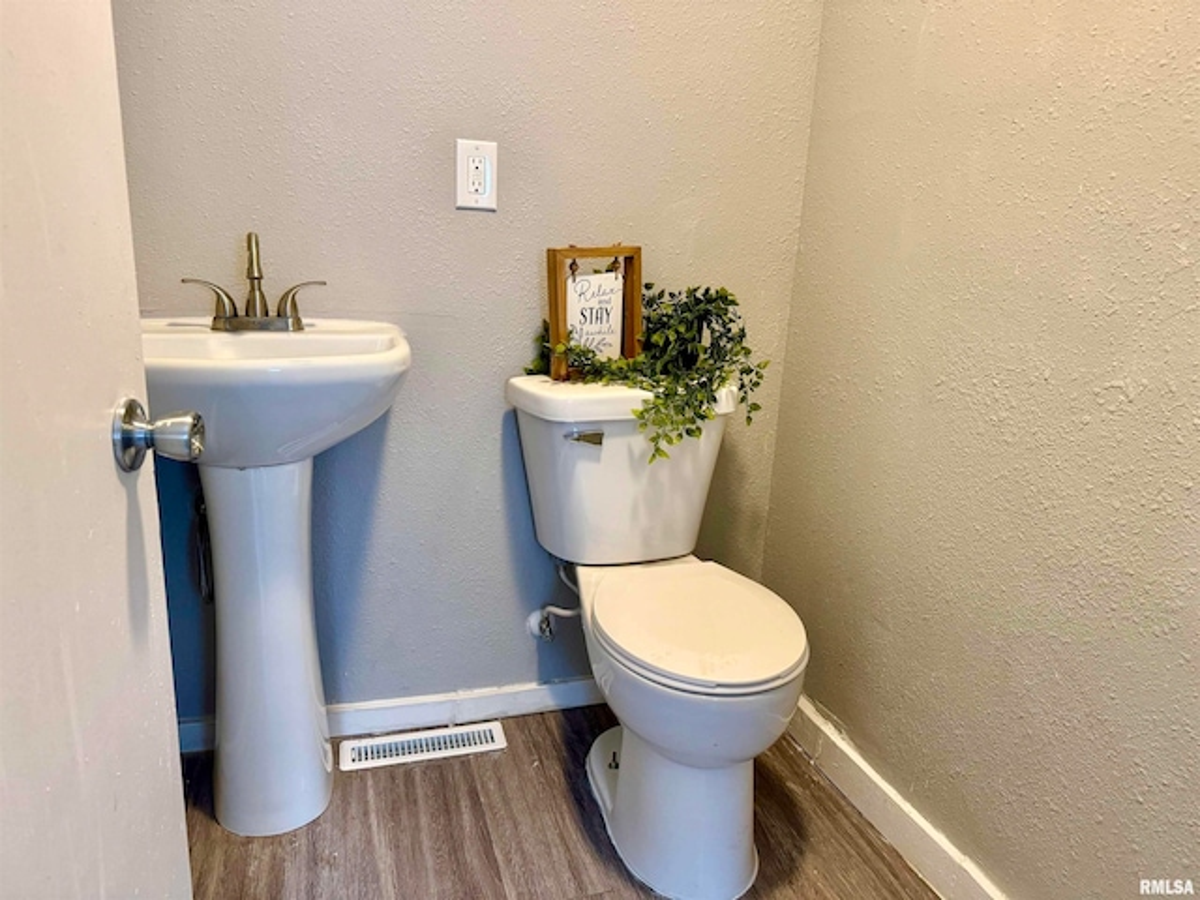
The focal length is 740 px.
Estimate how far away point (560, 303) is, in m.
1.398
